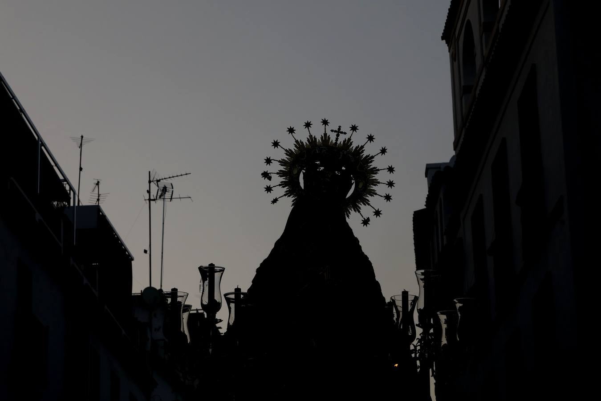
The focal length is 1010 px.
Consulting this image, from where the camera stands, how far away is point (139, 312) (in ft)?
137

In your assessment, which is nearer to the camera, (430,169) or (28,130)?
(28,130)

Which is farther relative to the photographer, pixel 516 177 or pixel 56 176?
pixel 56 176

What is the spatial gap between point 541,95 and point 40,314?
1079 cm

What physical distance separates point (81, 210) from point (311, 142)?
27.4 ft

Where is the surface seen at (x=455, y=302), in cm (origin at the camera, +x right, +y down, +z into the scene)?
(235, 155, 1532)

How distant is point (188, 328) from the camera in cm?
1608

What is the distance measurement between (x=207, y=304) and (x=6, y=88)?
6247mm

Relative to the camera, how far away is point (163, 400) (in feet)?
135

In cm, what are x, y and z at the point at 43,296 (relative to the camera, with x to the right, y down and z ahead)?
(-531, 198, 2086)

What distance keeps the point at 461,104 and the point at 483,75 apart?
402 cm

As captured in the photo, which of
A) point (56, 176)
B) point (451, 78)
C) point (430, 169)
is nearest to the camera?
point (56, 176)

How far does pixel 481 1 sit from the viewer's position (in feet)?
83.5

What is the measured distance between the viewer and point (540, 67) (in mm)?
16500

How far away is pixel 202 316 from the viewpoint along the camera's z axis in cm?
1593

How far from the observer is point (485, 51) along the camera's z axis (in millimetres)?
24906

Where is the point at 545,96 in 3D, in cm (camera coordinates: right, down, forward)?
(391, -166, 1612)

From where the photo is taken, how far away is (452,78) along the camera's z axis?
3086 cm

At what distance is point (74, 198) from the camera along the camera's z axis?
22609 millimetres

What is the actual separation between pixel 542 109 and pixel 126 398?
18.9m

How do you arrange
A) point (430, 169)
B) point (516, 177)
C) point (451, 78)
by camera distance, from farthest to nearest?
point (430, 169)
point (451, 78)
point (516, 177)

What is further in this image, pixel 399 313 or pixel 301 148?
pixel 301 148

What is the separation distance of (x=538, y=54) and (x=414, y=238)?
24.5 m
